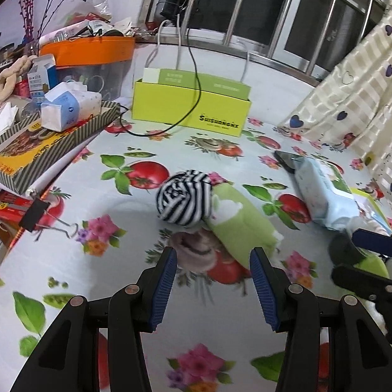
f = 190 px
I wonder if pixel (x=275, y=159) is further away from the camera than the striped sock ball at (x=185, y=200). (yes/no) Yes.
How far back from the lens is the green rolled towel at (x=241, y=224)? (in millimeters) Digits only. 208
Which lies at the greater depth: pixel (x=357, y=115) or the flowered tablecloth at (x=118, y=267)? pixel (x=357, y=115)
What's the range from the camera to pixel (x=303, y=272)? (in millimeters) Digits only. 204
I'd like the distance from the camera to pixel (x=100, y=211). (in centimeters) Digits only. 22.0
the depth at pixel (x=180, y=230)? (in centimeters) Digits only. 22.3
